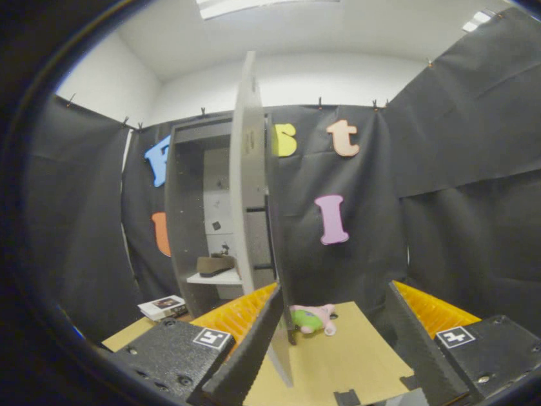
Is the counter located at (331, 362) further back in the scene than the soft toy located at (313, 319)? No
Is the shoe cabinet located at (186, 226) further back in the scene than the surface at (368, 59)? No
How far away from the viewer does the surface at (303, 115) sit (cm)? 128.3 cm
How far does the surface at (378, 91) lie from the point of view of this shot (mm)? 1230 mm
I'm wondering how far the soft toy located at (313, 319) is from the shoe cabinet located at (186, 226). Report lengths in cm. 64.5 cm
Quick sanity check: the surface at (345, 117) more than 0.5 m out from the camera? Yes
